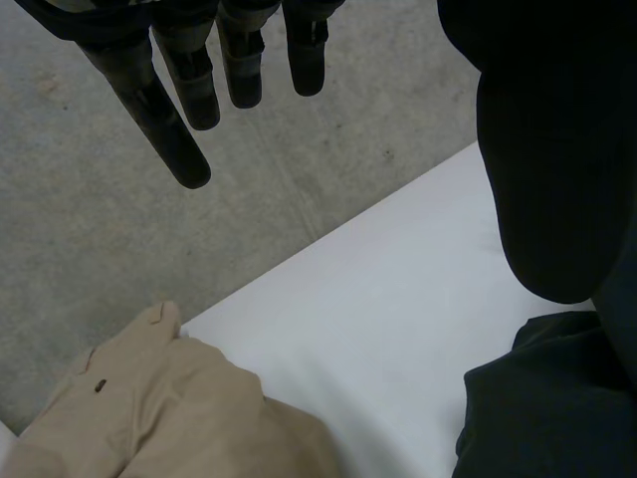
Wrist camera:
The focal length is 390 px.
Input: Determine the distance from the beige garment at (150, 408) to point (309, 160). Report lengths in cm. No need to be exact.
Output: ~48 centimetres
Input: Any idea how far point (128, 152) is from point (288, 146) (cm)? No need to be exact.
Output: ~26 centimetres
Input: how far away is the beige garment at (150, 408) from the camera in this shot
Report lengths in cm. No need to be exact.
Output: ~38 centimetres
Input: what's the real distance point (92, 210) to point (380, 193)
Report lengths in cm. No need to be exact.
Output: ~51 centimetres
